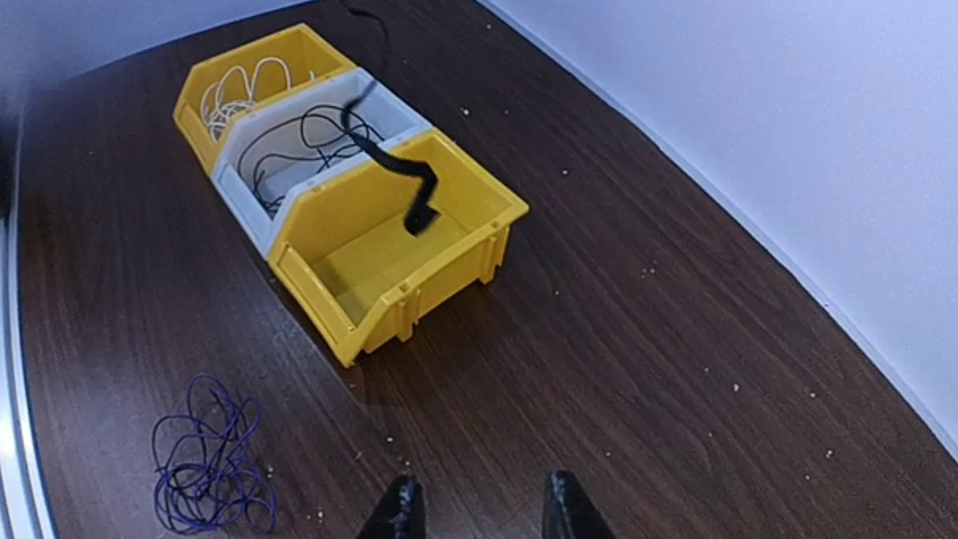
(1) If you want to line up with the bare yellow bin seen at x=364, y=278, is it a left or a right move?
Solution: left
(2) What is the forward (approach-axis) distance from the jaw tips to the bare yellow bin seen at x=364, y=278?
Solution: about 0.327 m
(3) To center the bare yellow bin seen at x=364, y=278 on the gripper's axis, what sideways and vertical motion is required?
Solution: 0.098 m to the left, 0.146 m down
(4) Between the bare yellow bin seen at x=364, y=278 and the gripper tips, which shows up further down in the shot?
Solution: the gripper tips
